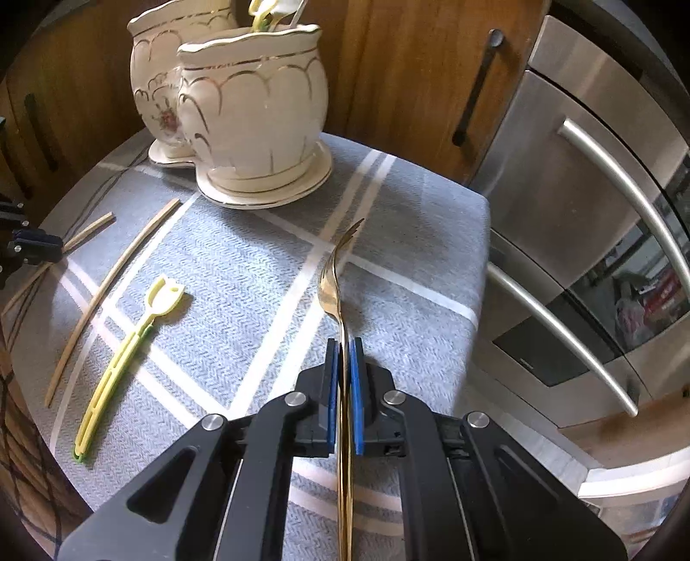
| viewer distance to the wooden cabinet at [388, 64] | 23.9 centimeters |
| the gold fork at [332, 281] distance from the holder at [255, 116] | 10.0 centimeters |
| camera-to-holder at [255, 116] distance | 10.6 centimeters |
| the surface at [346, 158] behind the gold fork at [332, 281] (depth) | 6.2 centimeters |
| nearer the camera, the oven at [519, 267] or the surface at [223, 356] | The surface at [223, 356] |
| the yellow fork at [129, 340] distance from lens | 11.2 centimeters |
